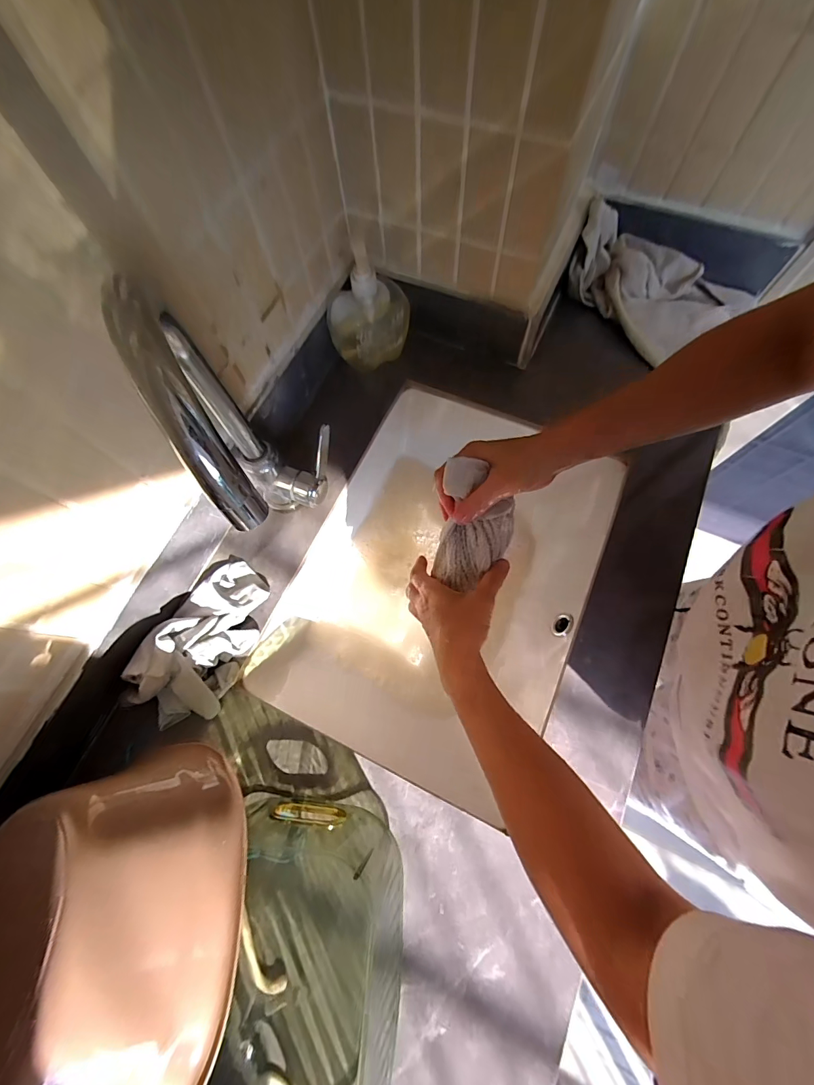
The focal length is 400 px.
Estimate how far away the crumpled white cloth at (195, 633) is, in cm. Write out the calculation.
Edge pixels: (265, 578), (158, 724)
Real size ≈ 19.7 cm
Apparent size = √((265 − 158)² + (724 − 578)²) = 181 px
Depth = focal length × real size / apparent size = 400 × 19.7 / 181 = 43.5 cm
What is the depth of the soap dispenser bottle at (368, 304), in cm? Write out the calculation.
Edge pixels: (360, 238), (360, 370)
Real size ≈ 16.6 cm
Apparent size = 370 − 238 = 132 px
Depth = focal length × real size / apparent size = 400 × 16.6 / 132 = 50.3 cm
